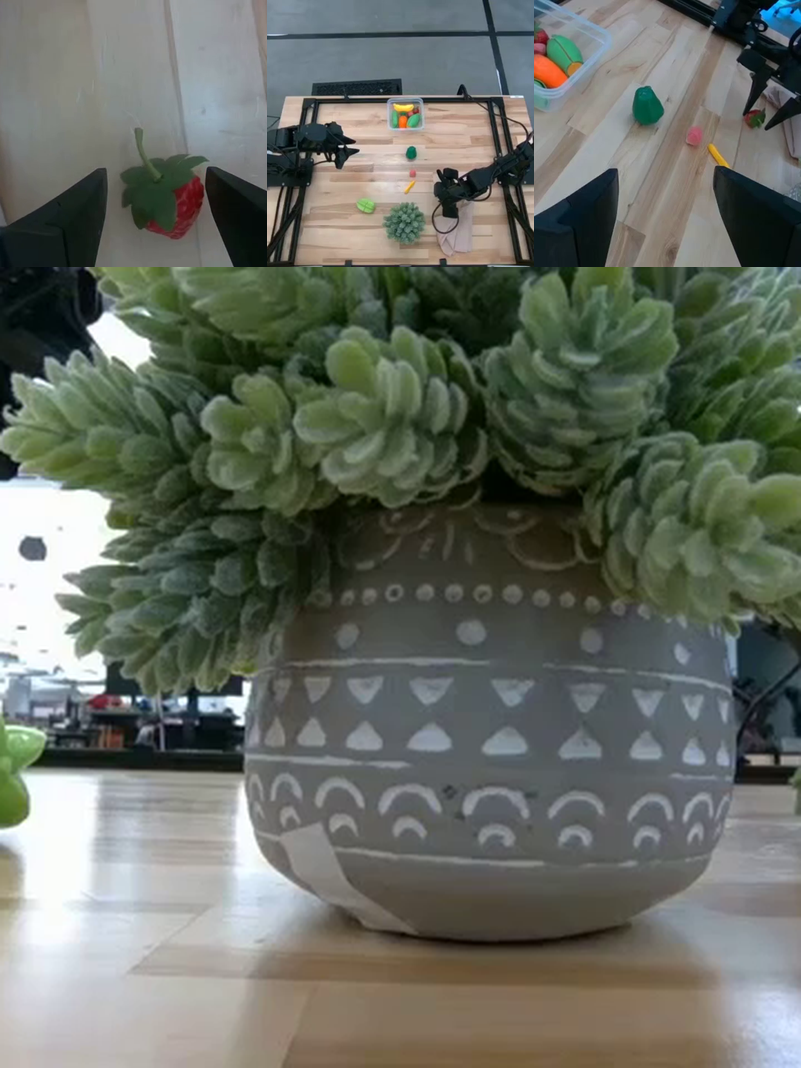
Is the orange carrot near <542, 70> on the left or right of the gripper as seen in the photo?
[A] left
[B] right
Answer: [A] left
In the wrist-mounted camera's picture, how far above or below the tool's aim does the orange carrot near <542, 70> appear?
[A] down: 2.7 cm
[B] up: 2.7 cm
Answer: [B] up: 2.7 cm
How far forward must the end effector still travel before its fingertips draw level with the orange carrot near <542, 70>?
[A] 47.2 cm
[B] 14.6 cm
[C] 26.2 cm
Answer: [C] 26.2 cm
